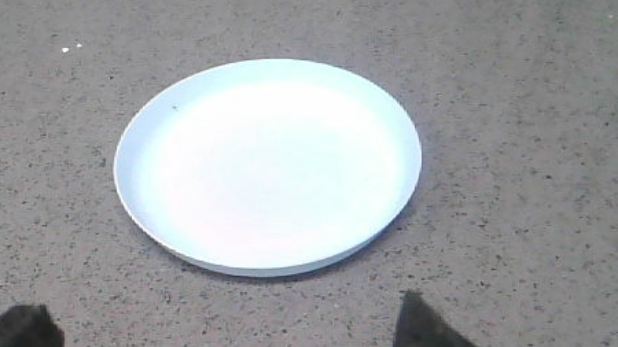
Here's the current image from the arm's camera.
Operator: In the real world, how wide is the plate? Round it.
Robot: Roughly 18 cm.
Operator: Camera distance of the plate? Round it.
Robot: Roughly 43 cm.
